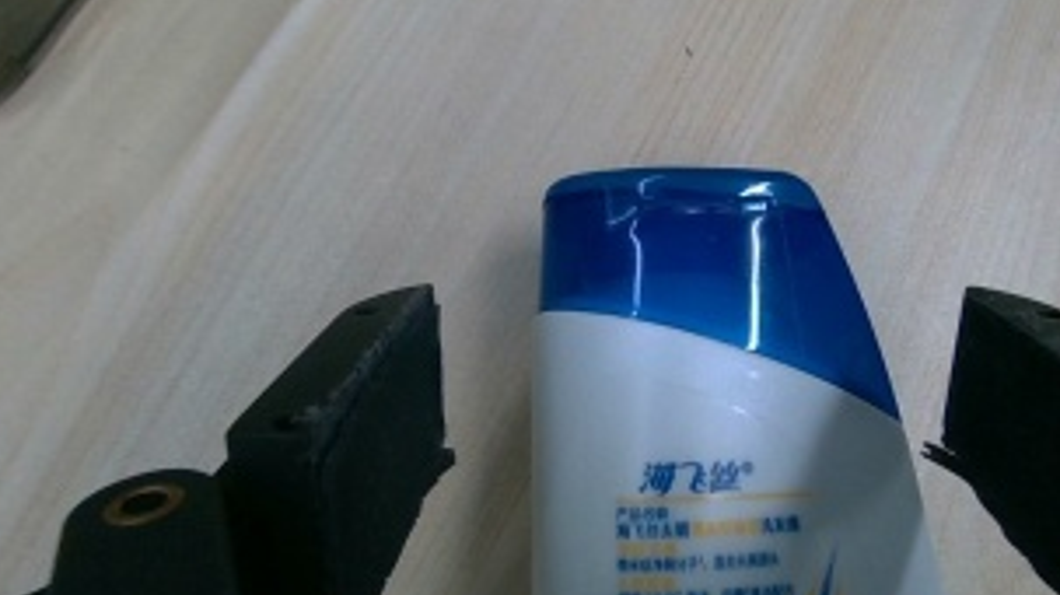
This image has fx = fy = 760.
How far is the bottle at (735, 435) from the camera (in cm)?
10.4
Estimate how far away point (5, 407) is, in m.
0.126
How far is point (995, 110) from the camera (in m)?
0.152
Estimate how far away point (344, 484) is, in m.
0.068
